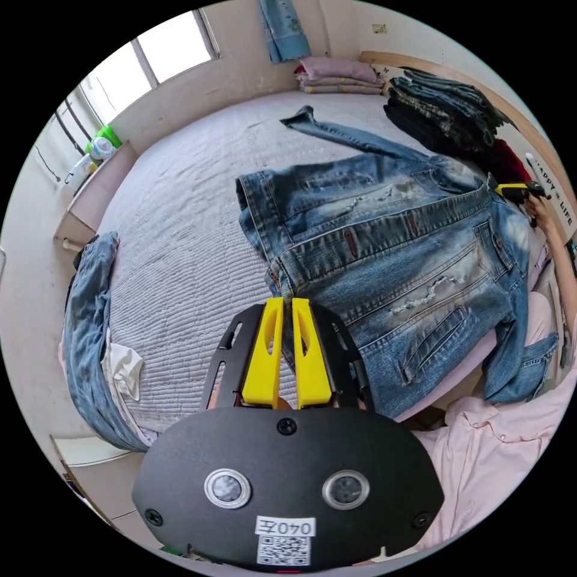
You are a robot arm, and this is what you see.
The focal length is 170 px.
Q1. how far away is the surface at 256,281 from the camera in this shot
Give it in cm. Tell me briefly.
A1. In camera coordinates, the surface at 256,281 has a depth of 25.4 cm.

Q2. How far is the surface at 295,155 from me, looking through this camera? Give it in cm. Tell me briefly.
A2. The surface at 295,155 has a depth from the camera of 37.9 cm.

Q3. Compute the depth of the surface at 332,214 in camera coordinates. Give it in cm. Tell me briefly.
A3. Along the camera's viewing axis, the surface at 332,214 is 25.0 cm out.

